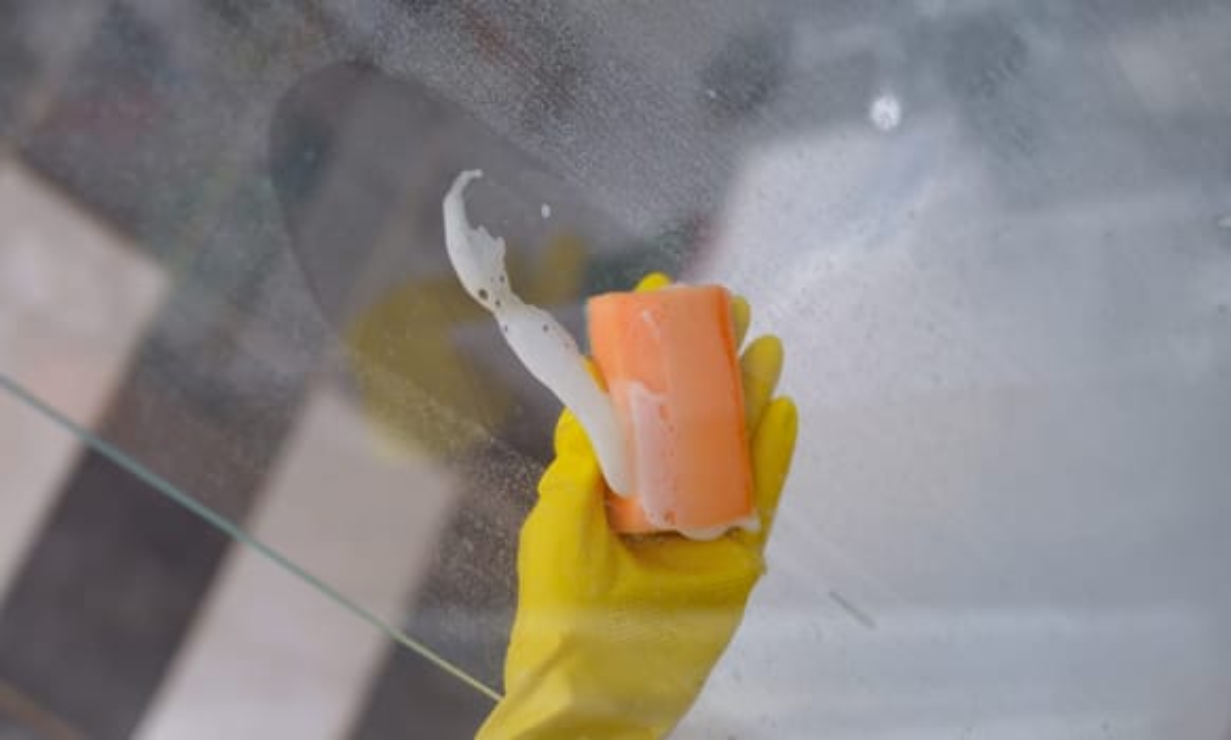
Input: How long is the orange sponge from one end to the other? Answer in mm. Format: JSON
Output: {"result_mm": 105}
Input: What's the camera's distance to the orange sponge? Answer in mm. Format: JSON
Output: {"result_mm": 738}
